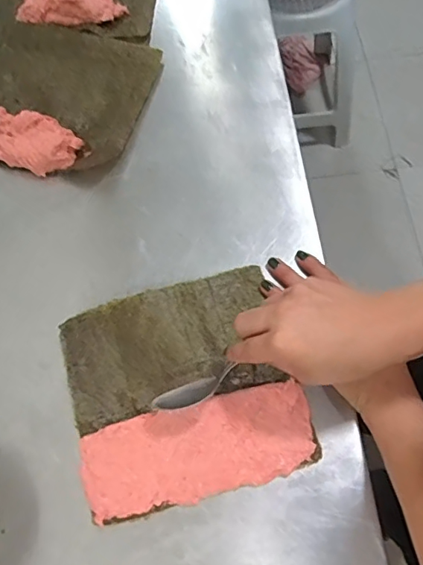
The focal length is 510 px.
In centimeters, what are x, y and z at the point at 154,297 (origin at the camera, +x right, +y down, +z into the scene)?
(-5.3, 1.4, 48.0)

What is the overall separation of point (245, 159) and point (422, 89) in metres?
1.21

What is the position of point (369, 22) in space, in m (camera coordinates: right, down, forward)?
(0.530, -0.869, 1.691)

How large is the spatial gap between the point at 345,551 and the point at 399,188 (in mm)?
1179

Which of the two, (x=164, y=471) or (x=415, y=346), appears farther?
(x=164, y=471)

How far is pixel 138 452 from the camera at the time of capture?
43.7 cm

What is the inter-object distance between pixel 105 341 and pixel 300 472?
0.21m

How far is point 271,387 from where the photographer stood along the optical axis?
1.467 feet

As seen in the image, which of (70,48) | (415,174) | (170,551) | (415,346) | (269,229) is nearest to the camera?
(415,346)

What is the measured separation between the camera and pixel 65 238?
1.691ft

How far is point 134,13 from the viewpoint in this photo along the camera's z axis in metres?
0.62

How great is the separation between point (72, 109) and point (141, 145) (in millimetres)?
92

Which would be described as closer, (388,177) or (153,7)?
(153,7)

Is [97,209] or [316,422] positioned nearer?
[316,422]

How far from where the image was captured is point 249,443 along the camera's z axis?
43.3 centimetres

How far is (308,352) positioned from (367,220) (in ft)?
3.63

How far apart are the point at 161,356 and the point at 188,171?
20.7 centimetres

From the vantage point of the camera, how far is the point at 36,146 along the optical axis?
1.727ft

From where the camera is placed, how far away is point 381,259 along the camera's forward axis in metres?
1.33

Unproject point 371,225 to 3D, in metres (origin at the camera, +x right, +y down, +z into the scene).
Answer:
(0.431, -0.153, 1.363)

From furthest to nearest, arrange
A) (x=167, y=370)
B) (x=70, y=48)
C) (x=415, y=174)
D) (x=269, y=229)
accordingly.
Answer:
1. (x=415, y=174)
2. (x=70, y=48)
3. (x=269, y=229)
4. (x=167, y=370)

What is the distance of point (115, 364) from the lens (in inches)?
18.51

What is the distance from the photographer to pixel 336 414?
0.45 meters
